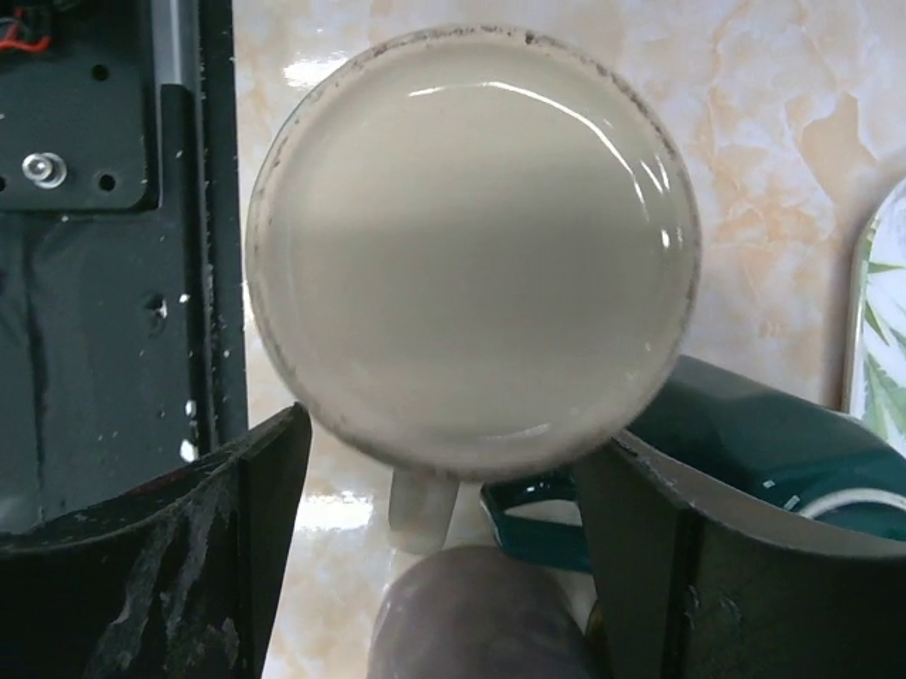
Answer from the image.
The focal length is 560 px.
Input: Forward gap along the gripper's pointing direction between gripper tips and the leaf-patterned tray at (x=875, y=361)?
[a] 2.4 inches
[b] 4.9 inches
Output: a
Input: Does the end effector have to travel left to line up with the leaf-patterned tray?
[a] Yes
[b] No
Output: b
